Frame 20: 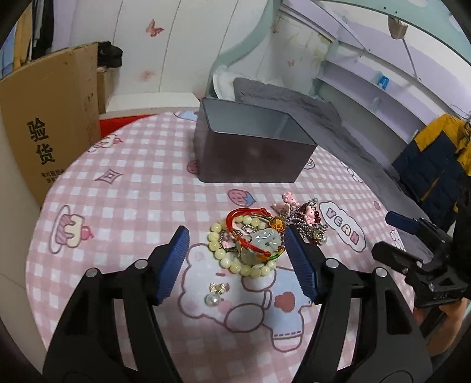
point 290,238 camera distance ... 101 mm
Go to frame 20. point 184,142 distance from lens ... 249 mm
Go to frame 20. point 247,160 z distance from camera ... 200 mm
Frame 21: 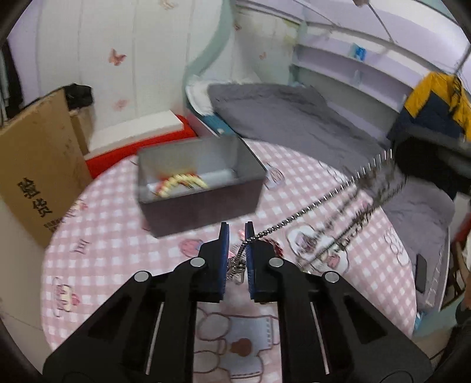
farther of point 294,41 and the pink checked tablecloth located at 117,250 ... point 294,41
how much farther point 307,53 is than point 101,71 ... 618 mm
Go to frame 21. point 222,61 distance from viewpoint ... 1216 mm
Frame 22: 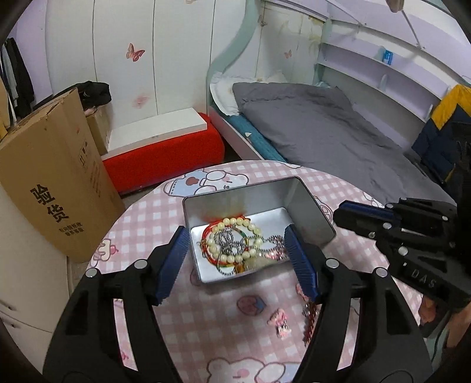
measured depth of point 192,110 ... 1202 mm
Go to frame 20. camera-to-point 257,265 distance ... 148 mm
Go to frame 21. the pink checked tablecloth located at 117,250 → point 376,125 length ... 1669 mm
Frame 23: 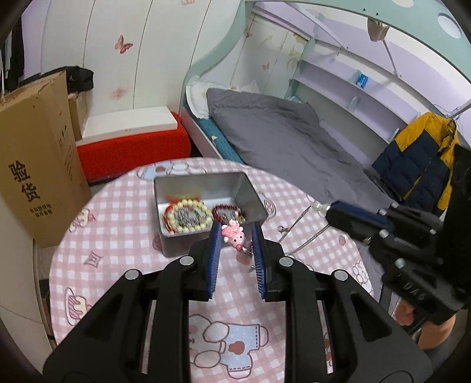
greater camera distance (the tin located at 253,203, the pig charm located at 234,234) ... the tin
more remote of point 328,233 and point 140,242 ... point 328,233
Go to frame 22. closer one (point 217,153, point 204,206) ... point 204,206
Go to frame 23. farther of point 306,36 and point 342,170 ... point 306,36
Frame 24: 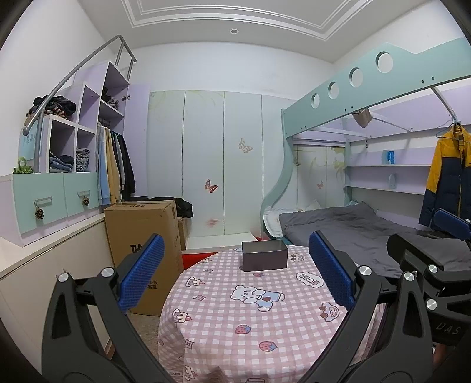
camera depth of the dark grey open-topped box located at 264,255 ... 514 mm
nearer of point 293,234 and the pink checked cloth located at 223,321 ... the pink checked cloth located at 223,321
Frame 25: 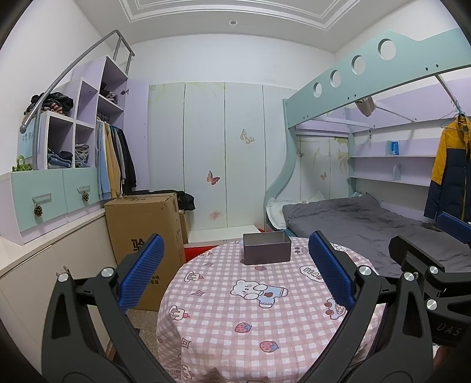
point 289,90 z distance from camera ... 1760 mm
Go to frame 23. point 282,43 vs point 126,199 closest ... point 126,199
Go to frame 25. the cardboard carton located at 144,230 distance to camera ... 934 mm
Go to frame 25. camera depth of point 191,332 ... 241 mm
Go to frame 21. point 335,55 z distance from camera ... 1148 mm
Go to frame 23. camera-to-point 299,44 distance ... 1354 mm
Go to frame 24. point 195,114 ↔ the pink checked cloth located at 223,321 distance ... 1702 mm
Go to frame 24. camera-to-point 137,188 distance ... 1493 mm
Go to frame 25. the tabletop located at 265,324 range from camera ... 262 mm
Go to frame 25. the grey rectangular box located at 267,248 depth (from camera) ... 495 mm
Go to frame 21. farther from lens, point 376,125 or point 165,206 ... point 376,125
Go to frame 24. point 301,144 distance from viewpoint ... 1847 mm
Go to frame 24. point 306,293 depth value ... 372 mm
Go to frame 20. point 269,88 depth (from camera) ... 1191 mm
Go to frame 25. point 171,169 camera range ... 1619 mm
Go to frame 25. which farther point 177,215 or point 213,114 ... point 213,114
